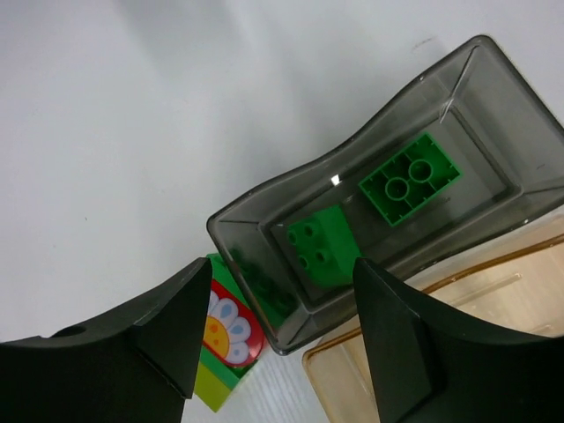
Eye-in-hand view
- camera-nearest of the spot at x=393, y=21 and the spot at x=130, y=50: The spot at x=393, y=21
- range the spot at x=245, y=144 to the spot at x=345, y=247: 10 centimetres
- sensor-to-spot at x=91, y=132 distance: 29 centimetres
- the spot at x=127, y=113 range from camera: 28 centimetres
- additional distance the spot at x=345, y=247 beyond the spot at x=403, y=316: 12 centimetres
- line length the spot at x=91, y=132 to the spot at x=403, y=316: 29 centimetres
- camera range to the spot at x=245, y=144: 25 centimetres
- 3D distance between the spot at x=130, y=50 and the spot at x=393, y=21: 20 centimetres
